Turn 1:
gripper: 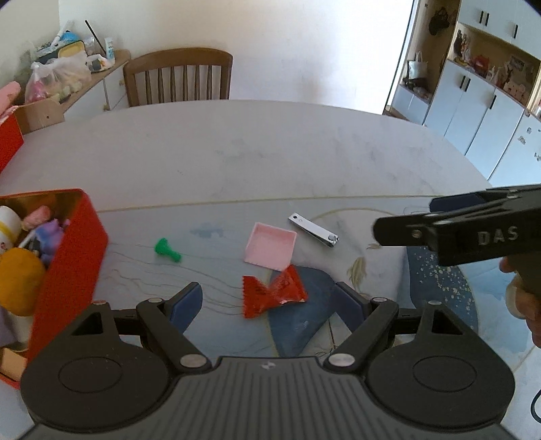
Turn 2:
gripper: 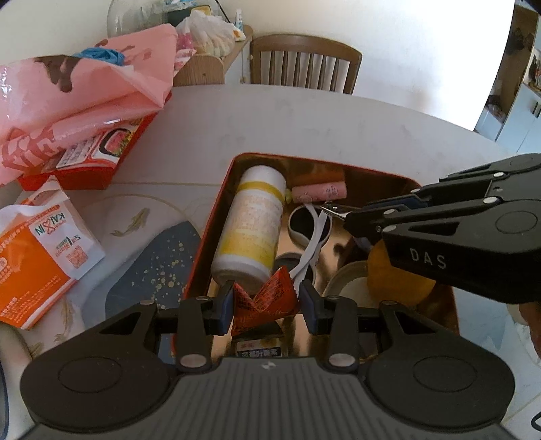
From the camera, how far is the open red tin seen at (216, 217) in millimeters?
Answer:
Roughly 187 mm from the viewpoint.
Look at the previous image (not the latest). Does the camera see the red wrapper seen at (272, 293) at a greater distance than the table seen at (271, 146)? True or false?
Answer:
false
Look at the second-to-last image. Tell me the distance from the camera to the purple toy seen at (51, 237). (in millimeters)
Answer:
I'd estimate 158 mm.
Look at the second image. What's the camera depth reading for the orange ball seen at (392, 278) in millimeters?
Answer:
About 142 mm from the camera.
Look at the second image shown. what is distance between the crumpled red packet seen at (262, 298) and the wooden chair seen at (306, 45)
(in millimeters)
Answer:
Just about 1032 mm.
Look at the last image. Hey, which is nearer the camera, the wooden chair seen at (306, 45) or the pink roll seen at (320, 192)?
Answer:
Looks like the pink roll.
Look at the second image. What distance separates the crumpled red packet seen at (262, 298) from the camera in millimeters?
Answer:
The crumpled red packet seen at (262, 298) sits about 135 mm away.
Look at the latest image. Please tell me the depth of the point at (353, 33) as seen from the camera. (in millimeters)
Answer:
Its depth is about 796 mm.
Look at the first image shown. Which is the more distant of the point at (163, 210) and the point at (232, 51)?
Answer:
Probably the point at (232, 51).
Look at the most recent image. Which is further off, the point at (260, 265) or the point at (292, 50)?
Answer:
That's the point at (292, 50).
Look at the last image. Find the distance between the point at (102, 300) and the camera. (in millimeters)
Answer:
Looks like 191 mm.
